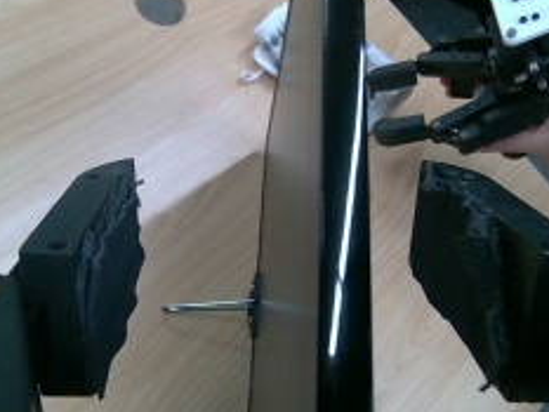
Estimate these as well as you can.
Comparing how far point (81,222) and point (538,69) are from the camera, the nearer is point (81,222).
The thin metal prop @ (206,307) is at a depth of 0.396 meters.
In camera coordinates, point (498,368) has a depth of 0.081 meters.
From the thin metal prop @ (206,307) to point (118,387) it is 0.085 meters.
A string stretched from point (189,5) to point (81,222) would measure 0.453 meters.
The camera is separated from point (118,387) by 0.355 meters.
Measured from the camera, point (189,5) is 0.483 meters away.
